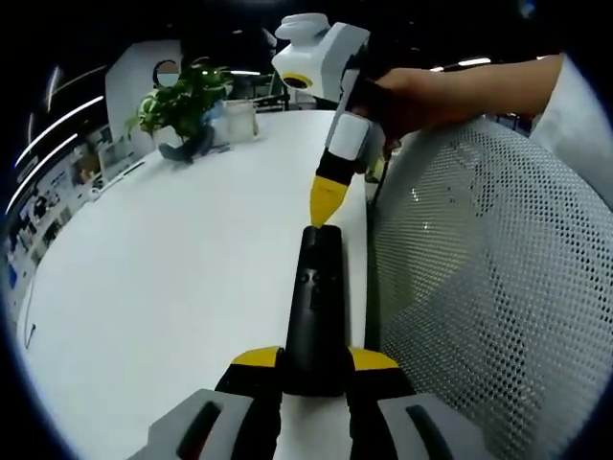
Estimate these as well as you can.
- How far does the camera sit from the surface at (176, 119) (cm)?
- Close to 40.8 centimetres.
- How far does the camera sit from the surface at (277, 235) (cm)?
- Close to 21.5 centimetres.
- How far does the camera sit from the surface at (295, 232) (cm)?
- Close to 21.8 centimetres.
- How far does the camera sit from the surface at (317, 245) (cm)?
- Close to 15.2 centimetres.
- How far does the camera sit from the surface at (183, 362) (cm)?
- Close to 11.1 centimetres.
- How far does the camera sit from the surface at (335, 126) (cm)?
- Close to 10.8 centimetres.
